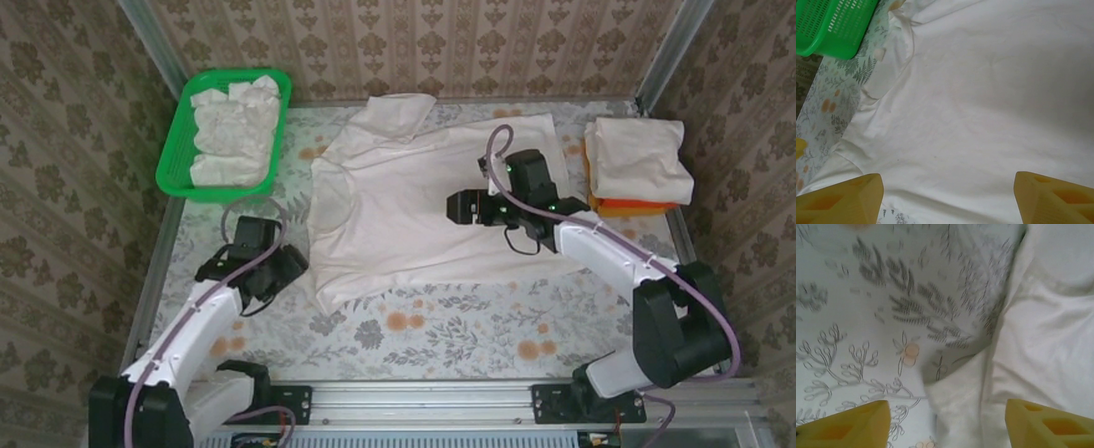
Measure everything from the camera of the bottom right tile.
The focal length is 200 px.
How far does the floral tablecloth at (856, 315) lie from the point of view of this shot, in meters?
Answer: 0.134 m
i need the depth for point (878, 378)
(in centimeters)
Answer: 14.2 cm
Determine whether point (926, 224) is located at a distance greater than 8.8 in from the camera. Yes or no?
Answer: No
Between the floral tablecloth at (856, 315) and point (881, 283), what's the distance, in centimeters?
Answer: 2.8 cm
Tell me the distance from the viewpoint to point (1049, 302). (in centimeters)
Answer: 18.5 cm
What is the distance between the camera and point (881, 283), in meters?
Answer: 0.137 m
